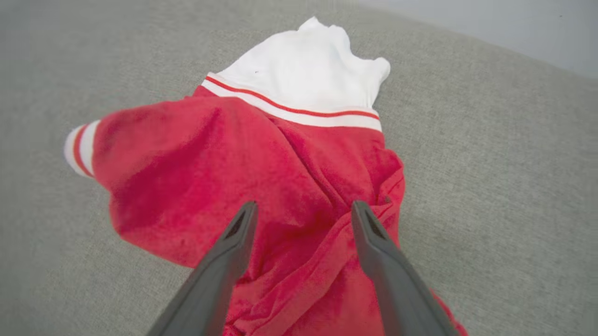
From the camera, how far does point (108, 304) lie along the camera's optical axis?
0.572 ft

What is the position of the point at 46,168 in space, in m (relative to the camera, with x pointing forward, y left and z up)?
(0.212, 0.242, -0.001)

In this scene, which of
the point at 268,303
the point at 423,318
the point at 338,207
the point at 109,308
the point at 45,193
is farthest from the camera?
the point at 45,193

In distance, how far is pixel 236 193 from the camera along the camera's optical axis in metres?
0.142

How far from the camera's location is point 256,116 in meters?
0.149

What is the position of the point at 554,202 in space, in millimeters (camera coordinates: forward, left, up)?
(170, -197, -27)

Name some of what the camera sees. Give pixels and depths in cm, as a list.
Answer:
- garment (261, 158): 14.4 cm

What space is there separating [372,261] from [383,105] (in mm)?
160

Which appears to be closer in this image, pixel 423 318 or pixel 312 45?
pixel 423 318

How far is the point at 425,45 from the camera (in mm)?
236

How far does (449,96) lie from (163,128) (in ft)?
0.755

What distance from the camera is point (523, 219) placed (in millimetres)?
166

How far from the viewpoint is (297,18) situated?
0.846 ft

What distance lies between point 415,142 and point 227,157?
0.149 metres

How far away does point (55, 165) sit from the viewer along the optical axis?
21.1cm

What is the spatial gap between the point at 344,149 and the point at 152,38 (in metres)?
0.251

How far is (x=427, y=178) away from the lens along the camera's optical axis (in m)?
0.180

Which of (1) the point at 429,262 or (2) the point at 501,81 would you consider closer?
(1) the point at 429,262
